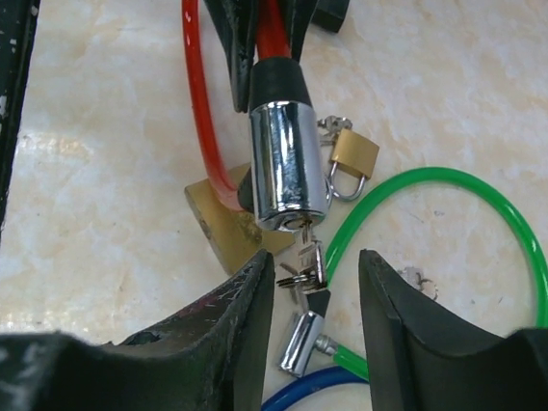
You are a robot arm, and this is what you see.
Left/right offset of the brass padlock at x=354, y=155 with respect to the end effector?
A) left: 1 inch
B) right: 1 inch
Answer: B
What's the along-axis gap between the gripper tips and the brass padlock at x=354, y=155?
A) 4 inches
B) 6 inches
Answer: B
